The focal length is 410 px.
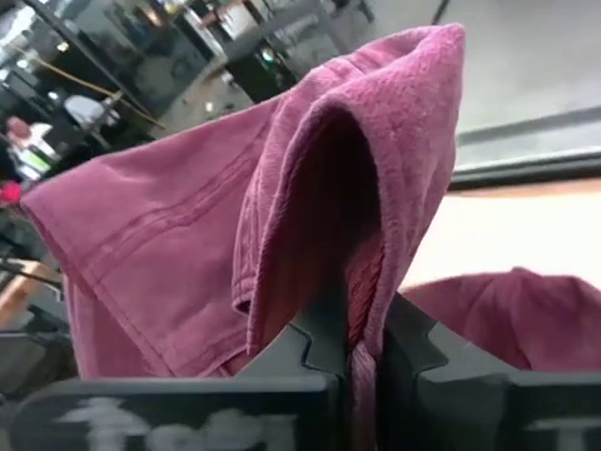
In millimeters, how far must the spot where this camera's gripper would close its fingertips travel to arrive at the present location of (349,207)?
24

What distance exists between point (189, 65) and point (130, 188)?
5.175 metres

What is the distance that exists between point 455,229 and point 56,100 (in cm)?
459.4

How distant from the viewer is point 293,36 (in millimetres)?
3787

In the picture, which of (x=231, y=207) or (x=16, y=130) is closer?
(x=231, y=207)

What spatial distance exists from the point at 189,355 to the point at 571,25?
2.416 m

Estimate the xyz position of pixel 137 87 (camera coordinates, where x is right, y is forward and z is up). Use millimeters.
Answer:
(-1794, 4549, 1527)

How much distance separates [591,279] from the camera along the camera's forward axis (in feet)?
1.035

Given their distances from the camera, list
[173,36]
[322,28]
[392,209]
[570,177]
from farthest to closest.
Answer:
[173,36], [322,28], [570,177], [392,209]

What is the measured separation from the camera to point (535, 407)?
0.034 meters

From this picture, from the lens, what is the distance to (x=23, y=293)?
4.618 ft

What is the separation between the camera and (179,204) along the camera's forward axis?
0.183 meters

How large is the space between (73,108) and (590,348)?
473.6 cm

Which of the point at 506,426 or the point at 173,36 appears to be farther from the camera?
the point at 173,36

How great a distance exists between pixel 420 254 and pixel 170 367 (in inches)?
13.11

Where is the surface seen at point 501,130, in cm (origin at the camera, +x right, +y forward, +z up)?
(87.6, 172.1, 41.2)

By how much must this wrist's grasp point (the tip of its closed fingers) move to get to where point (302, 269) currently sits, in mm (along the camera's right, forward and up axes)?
(-15, 4, 6)

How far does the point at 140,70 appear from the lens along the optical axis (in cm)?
457.3

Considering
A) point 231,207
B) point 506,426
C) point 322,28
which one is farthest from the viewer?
point 322,28

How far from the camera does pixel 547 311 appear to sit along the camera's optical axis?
210 millimetres

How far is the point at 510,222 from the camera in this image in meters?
0.396

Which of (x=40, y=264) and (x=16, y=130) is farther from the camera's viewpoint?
(x=16, y=130)

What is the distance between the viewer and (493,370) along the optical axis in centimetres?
5.7

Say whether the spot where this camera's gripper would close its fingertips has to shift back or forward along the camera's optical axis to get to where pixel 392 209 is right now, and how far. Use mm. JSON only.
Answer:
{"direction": "back", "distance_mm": 31}

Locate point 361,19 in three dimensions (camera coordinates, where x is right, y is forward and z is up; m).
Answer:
(0.550, 3.609, 1.850)

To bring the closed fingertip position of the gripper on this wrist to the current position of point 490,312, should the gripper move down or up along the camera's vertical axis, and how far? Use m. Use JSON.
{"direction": "down", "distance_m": 0.033}

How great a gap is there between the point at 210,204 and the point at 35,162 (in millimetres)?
4087
